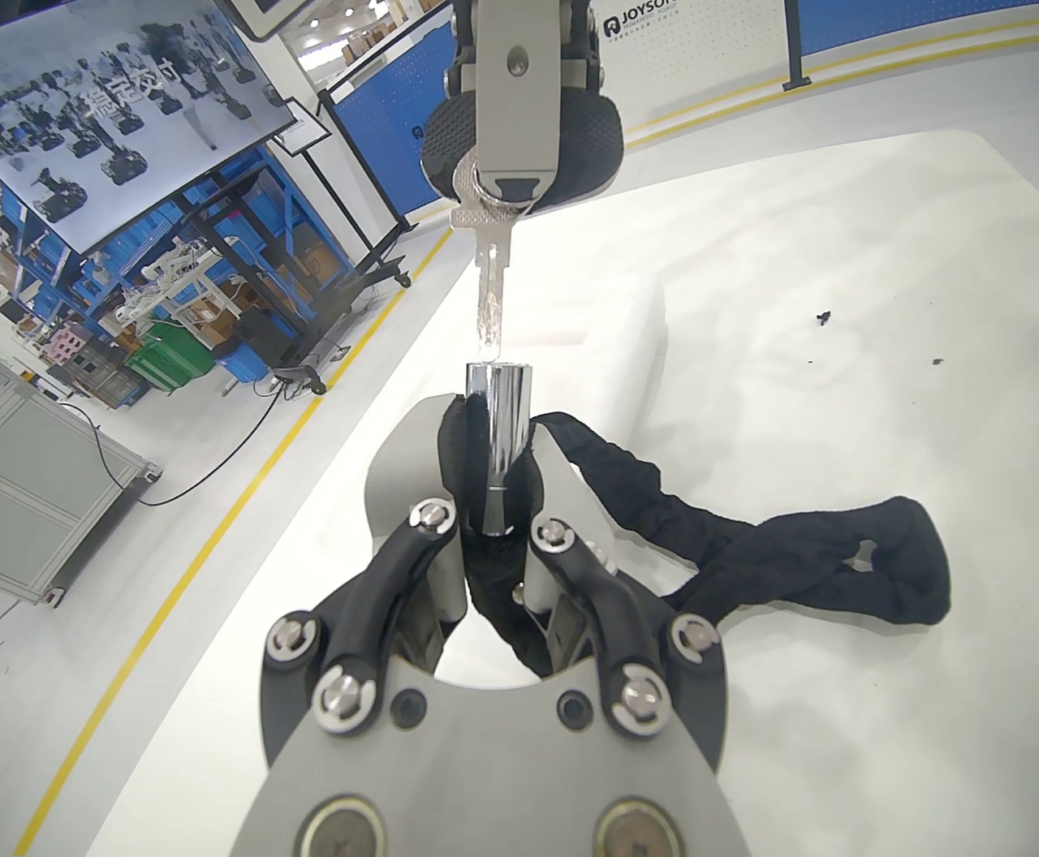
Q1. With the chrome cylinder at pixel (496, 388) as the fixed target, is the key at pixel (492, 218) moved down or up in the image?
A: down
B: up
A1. A

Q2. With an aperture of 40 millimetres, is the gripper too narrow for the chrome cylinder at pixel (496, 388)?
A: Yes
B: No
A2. B

